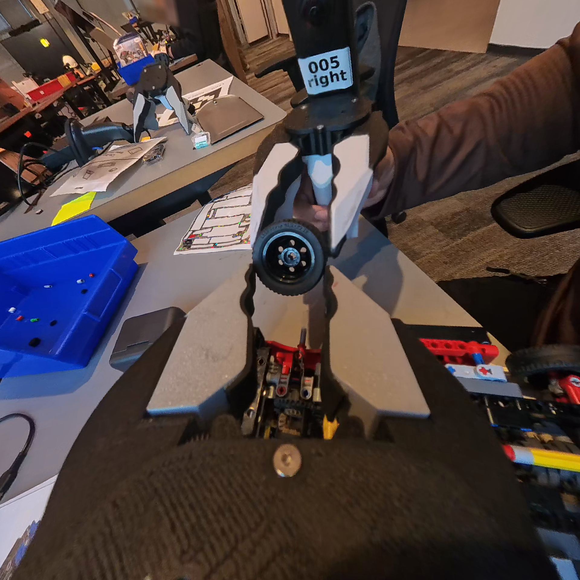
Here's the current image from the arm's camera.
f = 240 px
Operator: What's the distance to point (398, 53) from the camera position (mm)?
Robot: 2783 mm.
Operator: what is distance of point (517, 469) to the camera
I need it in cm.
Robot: 12.5 cm.
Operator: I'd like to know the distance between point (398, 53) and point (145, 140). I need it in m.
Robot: 3.592 m.
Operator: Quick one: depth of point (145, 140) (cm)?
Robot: 57.9 cm.
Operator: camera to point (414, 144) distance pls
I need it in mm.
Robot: 271 mm.
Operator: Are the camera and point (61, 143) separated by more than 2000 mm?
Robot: No.
